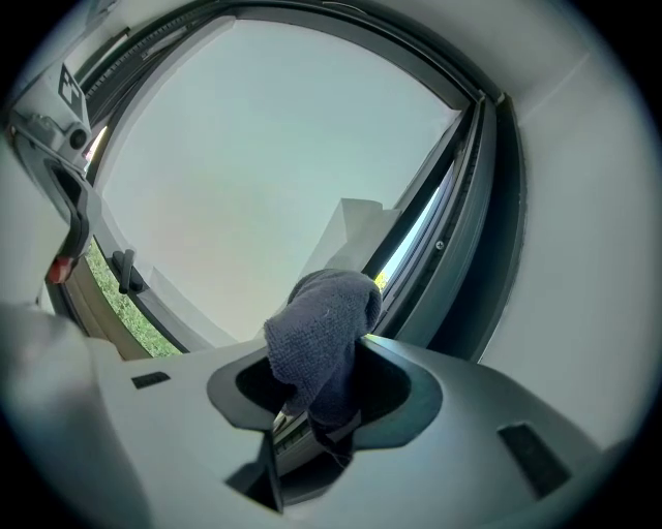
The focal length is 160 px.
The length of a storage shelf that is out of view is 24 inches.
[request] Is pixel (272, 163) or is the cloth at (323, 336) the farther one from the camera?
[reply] pixel (272, 163)
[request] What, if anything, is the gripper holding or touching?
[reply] A dark greyish cloth.
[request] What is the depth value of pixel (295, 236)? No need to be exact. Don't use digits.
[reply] two hundred forty-five millimetres
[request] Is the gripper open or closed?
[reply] It appears closed around an item.
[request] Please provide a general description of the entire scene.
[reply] A wide-angle view looks past the pale body of a gripper towards a large, pale panel set within a dark frame. A bunched, dark greyish fabric item is in front of the panel, near the gripper's dark opening. Narrow gaps beside the panel reveal green vegetation and bright light outside.
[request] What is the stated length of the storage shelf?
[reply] The stated length of the storage shelf is 24 inches.
